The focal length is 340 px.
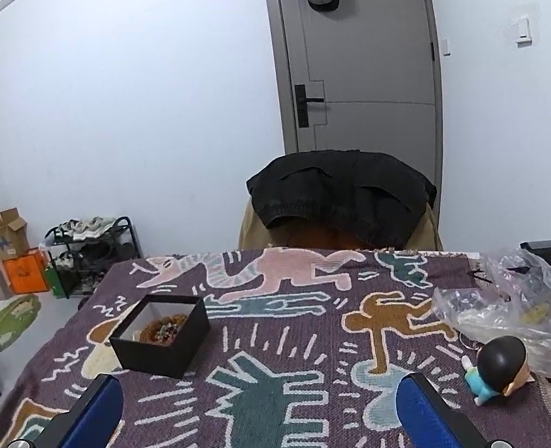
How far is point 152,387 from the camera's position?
389 mm

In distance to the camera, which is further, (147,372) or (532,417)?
(147,372)

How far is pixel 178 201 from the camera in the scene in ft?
6.57

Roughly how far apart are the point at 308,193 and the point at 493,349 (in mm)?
619

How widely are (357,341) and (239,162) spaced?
1570mm

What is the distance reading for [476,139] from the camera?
129.6 centimetres

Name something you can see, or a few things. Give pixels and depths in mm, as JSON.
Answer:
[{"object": "plastic bag", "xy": [522, 311], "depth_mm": 363}, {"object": "doll", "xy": [498, 369], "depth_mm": 278}]

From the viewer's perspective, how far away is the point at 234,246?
2.09 metres

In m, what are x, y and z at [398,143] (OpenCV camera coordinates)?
(0.682, -0.467, 1.766)

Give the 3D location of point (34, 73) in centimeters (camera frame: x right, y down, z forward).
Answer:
(-158.2, -111.7, 170.7)

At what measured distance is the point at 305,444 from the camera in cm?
29.8

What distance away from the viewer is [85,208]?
6.754 ft

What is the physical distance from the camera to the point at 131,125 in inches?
72.36

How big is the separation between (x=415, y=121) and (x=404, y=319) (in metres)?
1.54

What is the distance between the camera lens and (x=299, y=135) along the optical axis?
1802 mm

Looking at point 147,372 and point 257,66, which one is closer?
point 147,372

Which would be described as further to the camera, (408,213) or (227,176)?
(227,176)

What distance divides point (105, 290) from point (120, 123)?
1.52m
